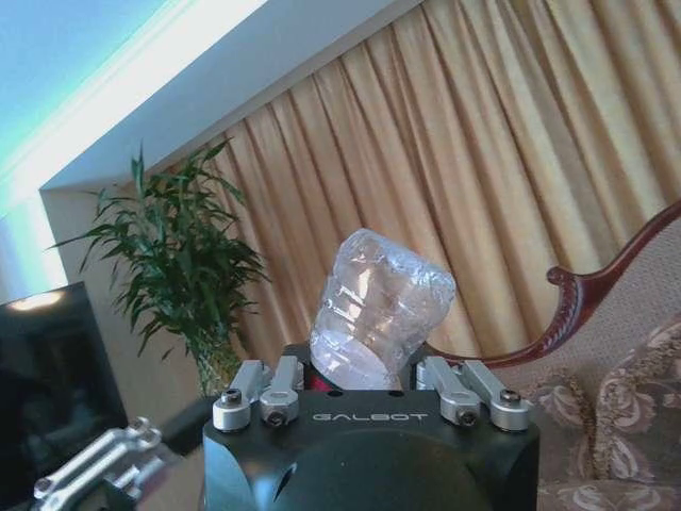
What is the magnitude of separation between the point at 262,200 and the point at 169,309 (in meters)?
0.94

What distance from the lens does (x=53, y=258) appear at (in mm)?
2398

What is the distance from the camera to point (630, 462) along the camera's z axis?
1109 mm

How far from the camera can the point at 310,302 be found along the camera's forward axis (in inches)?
100.28

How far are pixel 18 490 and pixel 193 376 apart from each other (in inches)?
42.53

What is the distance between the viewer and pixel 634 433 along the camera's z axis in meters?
1.11

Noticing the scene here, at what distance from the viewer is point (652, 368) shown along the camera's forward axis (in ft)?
3.68

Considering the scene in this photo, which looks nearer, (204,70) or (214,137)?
(204,70)

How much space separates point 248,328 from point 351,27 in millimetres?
1865

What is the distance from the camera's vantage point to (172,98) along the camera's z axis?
199.4cm

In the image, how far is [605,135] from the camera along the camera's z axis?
1793 mm

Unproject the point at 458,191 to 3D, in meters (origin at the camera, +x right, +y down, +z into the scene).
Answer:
(0.617, -0.338, 2.101)

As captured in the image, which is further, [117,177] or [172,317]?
[117,177]

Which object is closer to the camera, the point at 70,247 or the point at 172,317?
the point at 172,317

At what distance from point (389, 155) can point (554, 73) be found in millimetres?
839

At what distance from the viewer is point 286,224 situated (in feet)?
8.46

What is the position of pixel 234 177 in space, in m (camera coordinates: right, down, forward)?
(-0.662, -0.529, 2.724)

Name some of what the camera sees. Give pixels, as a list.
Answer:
- bottle (378,309)
